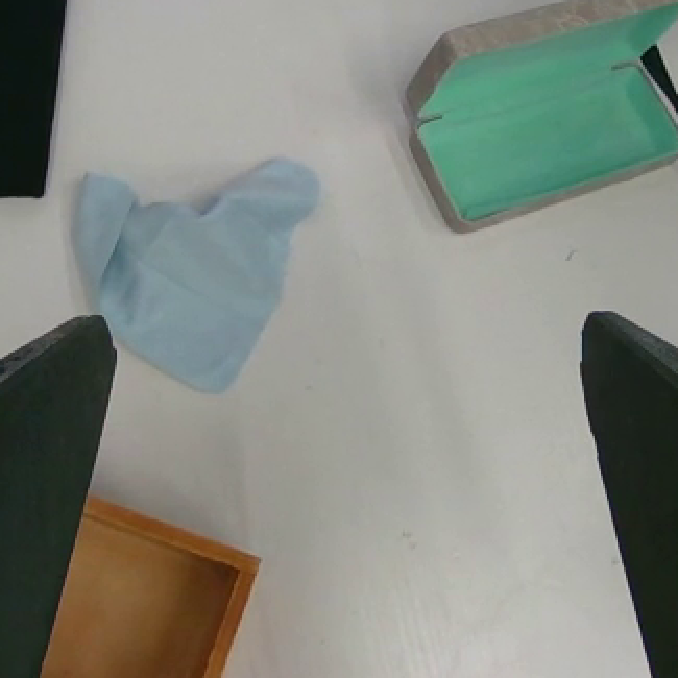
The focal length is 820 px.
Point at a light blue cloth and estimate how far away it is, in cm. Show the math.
Pixel: (186, 280)
Edge pixels: (79, 209), (281, 289)
Size in pixels = sqrt((281 - 79)**2 + (289 - 209)**2) = 217 px
Real size ~ 10.4 cm
Depth = focal length * real size / size in pixels = 820 * 10.4 / 217 = 39.3 cm
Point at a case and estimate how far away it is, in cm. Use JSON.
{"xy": [535, 107], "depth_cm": 47.9}
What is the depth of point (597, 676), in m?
0.369
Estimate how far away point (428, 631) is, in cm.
36.0
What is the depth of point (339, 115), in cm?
45.3
